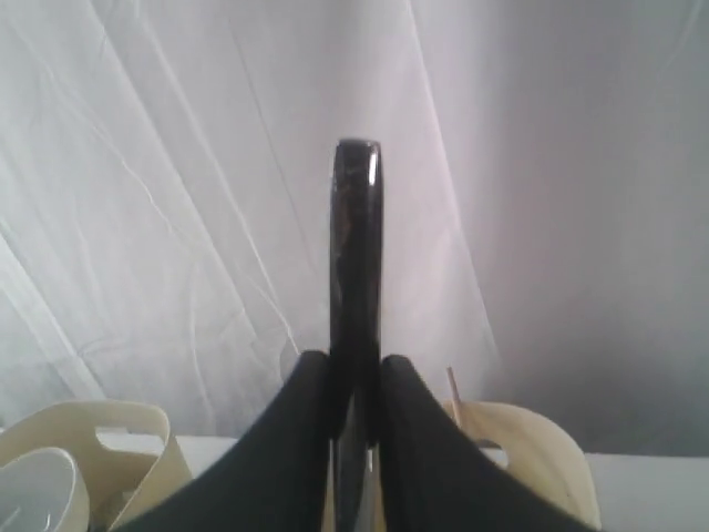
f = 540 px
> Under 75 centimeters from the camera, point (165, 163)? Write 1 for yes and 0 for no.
1
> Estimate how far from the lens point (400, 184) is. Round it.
47 centimeters
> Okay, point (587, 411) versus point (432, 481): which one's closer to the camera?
point (432, 481)
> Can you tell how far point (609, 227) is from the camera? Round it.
44 centimeters
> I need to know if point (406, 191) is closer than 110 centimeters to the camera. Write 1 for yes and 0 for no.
1
